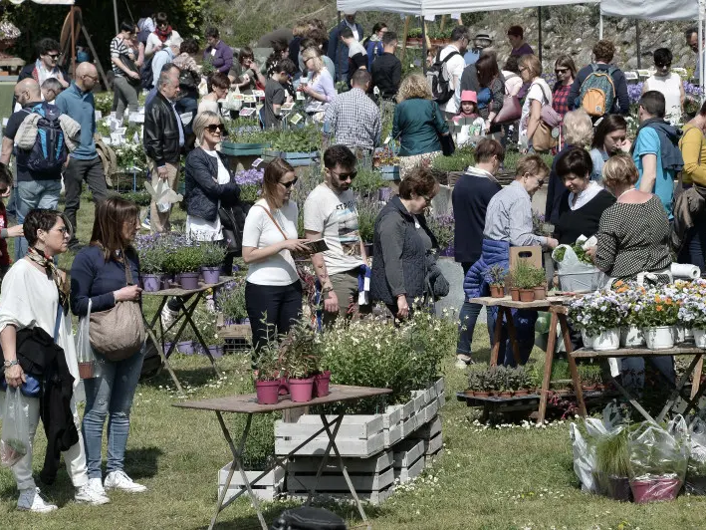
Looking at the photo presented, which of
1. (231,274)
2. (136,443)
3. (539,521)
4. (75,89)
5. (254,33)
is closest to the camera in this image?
(539,521)

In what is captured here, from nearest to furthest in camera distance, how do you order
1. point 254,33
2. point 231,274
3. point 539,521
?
point 539,521, point 231,274, point 254,33

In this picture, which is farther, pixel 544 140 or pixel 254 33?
pixel 254 33

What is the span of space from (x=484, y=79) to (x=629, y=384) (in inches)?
451

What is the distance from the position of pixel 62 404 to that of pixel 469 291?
474 centimetres

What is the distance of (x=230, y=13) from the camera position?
5024 cm

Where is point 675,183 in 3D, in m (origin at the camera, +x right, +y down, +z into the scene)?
(3.14, -0.79, 18.52)

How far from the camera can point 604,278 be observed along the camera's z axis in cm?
1180

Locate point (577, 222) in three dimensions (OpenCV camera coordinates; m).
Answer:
(1.49, -0.28, 12.70)

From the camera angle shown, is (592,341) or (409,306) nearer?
(592,341)

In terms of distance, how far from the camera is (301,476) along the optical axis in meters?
9.94

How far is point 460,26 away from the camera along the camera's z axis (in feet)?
91.2

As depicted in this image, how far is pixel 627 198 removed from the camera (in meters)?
11.4

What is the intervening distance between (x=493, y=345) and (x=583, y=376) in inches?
31.8

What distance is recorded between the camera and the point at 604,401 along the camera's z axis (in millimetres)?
12184

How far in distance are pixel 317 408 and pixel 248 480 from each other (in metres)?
0.51

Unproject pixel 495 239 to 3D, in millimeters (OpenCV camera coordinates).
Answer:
(1010, -180, 13526)

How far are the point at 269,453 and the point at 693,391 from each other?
3228mm

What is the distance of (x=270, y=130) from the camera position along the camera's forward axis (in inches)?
914

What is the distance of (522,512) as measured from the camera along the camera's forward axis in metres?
9.56

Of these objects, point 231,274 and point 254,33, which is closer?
point 231,274

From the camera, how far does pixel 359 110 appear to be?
19.7m

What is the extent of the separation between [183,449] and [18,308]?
2417 millimetres
